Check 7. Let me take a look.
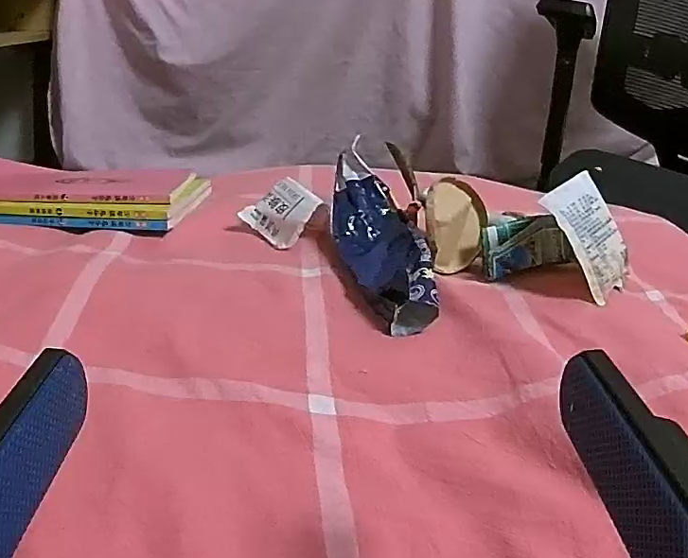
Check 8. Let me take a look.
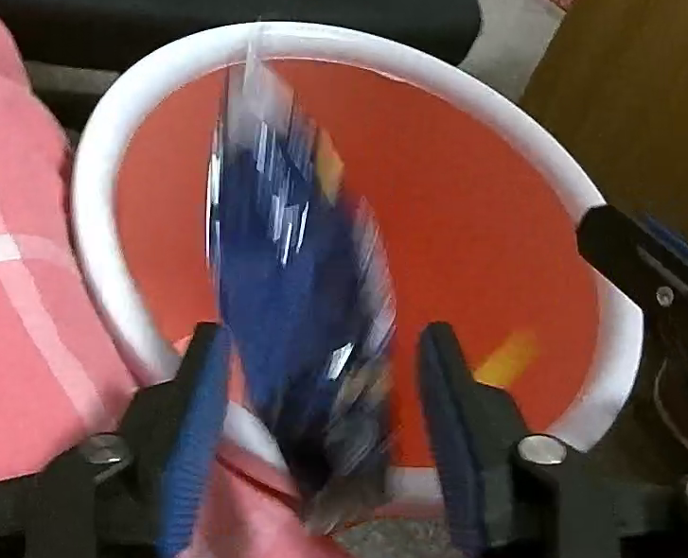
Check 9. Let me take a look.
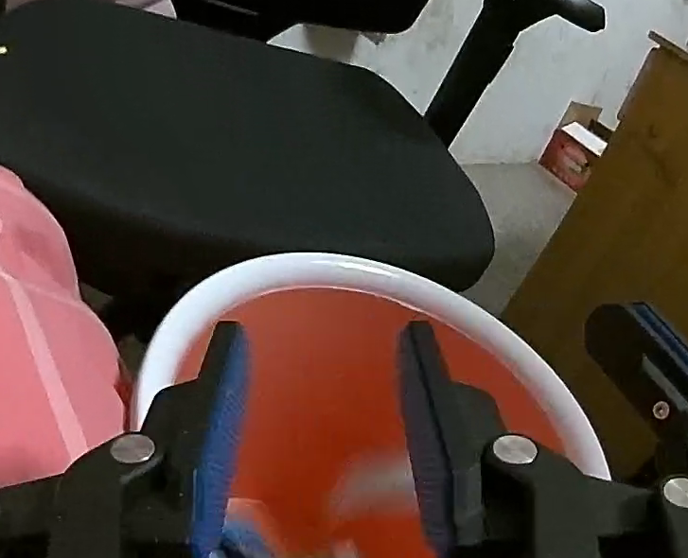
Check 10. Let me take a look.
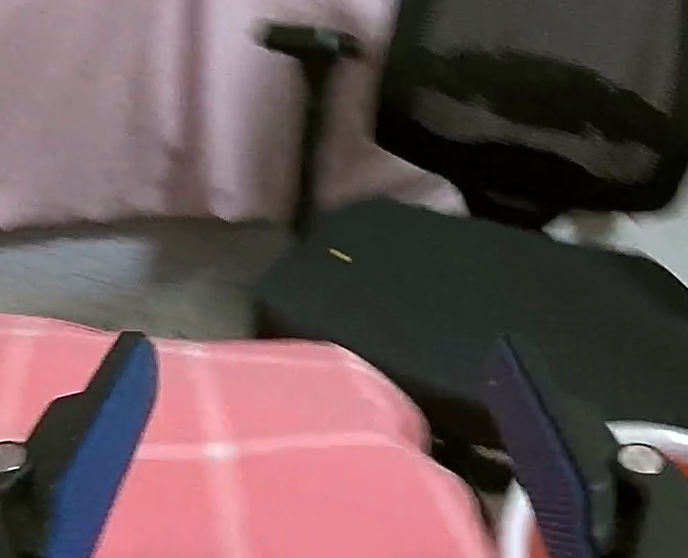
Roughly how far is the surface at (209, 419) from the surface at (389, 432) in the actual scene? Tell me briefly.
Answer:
Somewhere around 3.8 inches.
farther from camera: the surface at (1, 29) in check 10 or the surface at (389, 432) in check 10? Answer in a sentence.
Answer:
The surface at (1, 29) in check 10, it's more distant.
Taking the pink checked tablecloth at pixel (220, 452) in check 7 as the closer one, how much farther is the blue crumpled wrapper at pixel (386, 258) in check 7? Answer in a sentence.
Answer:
It's 4.1 inches deeper.
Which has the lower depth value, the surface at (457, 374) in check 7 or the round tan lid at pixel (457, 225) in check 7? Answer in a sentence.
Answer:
The surface at (457, 374) in check 7 is the nearer one.
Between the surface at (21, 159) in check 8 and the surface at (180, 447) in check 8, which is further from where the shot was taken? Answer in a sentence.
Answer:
It would be the surface at (21, 159) in check 8.
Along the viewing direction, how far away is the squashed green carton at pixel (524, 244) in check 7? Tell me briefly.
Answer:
Somewhere near 12.1 inches.
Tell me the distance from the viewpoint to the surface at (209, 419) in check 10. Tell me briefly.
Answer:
Maybe 11.1 inches.
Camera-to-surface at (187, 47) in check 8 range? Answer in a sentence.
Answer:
It's 10.8 inches away.
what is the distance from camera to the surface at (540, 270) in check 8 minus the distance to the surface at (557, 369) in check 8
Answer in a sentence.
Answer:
It's 2.2 inches farther away.
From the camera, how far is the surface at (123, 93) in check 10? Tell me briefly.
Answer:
Roughly 34.0 inches.
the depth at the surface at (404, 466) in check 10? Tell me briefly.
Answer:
11.2 inches, roughly.
